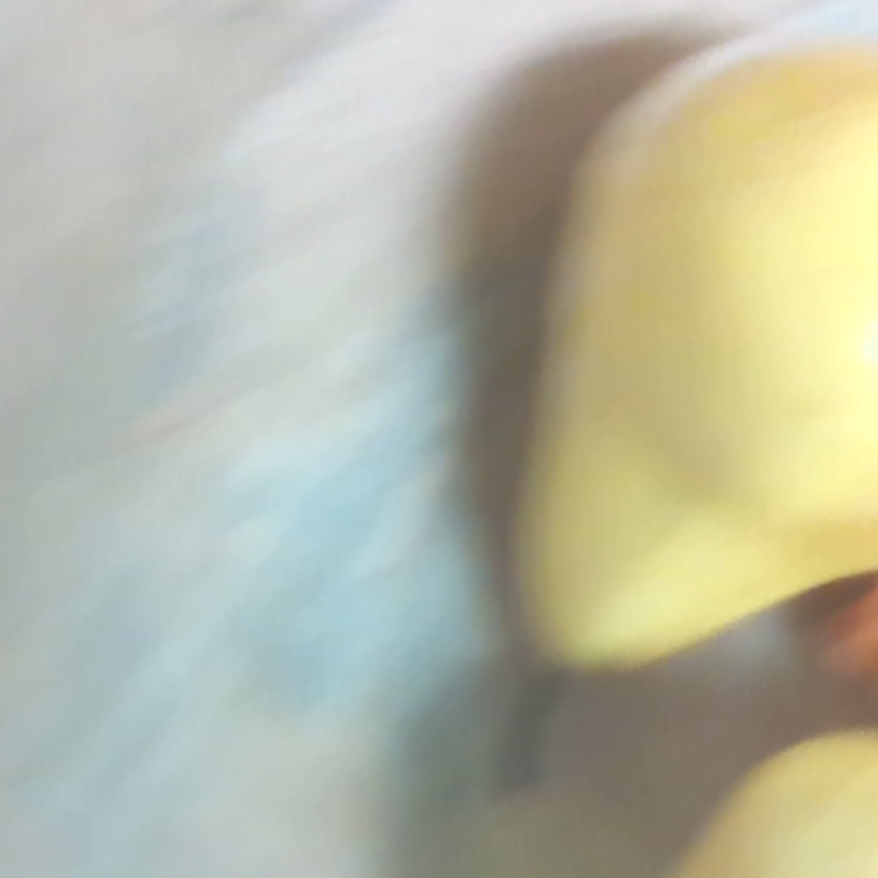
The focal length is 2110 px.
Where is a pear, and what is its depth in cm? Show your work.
Location: (809, 348)
Opposite edges: (685, 72), (870, 567)
Size in the image = √((870 - 685)² + (567 - 72)²) = 528 px
Physical size ≈ 6.7 cm
Depth = focal length · physical size / size in the image = 2110 · 6.7 / 528 = 26.8 cm
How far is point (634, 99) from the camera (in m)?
0.283
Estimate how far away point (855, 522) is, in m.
0.265
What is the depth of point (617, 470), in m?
0.269
